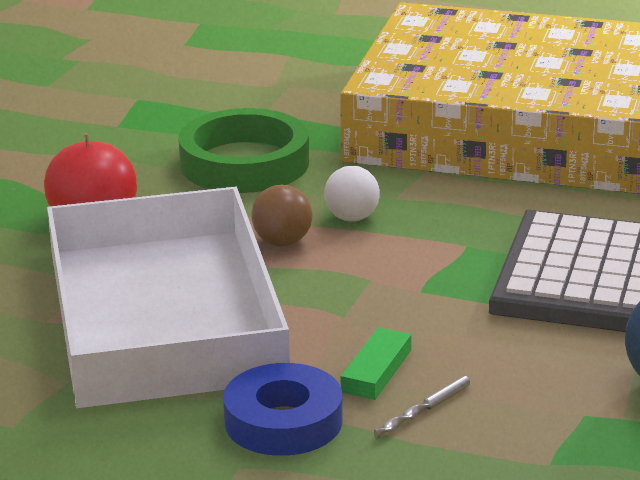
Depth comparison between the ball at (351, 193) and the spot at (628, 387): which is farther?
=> the ball at (351, 193)
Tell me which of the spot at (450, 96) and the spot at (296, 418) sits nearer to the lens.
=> the spot at (296, 418)
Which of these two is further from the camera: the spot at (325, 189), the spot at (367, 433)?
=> the spot at (325, 189)
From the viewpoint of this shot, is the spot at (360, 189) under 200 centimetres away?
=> yes
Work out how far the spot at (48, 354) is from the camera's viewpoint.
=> roughly 116 centimetres
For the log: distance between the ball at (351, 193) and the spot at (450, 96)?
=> roughly 13 centimetres
